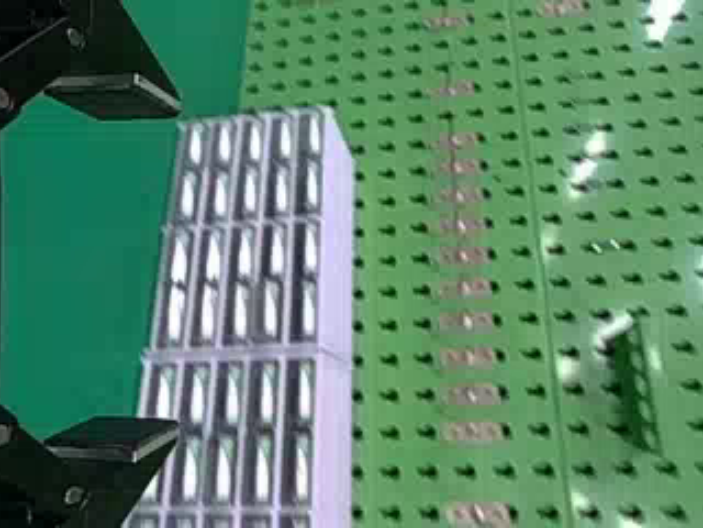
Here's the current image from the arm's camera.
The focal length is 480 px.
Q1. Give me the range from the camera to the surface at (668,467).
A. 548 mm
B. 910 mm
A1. A. 548 mm

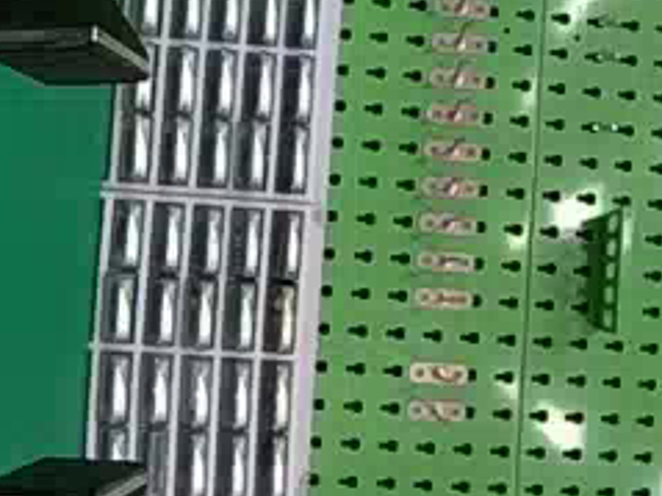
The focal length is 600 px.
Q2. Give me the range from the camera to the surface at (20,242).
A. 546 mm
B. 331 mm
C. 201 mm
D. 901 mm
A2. A. 546 mm

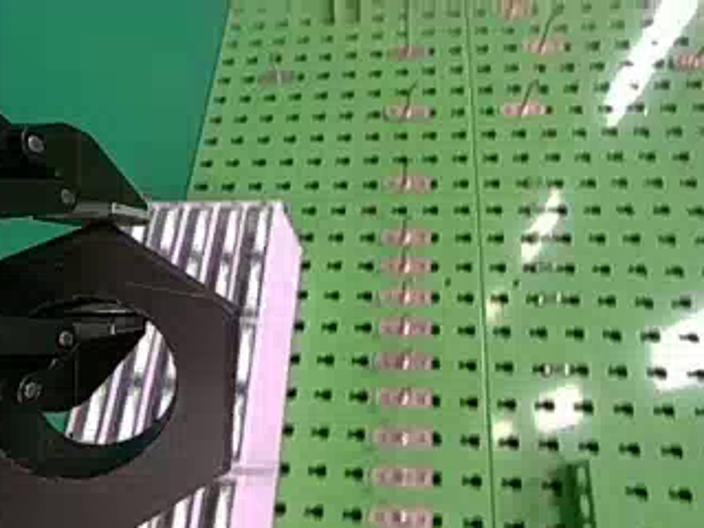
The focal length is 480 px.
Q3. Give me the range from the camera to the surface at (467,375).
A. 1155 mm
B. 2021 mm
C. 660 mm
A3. C. 660 mm

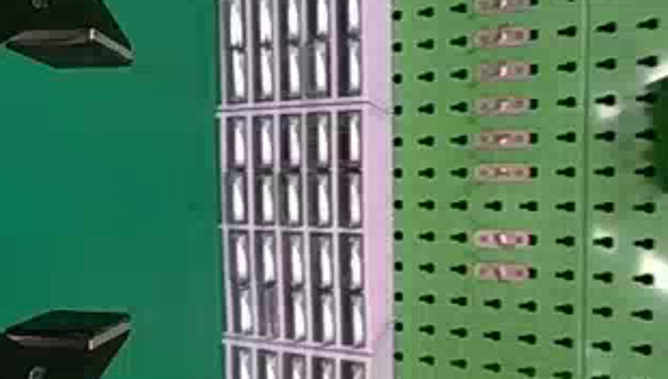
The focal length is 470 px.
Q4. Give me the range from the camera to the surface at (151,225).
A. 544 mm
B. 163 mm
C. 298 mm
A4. A. 544 mm

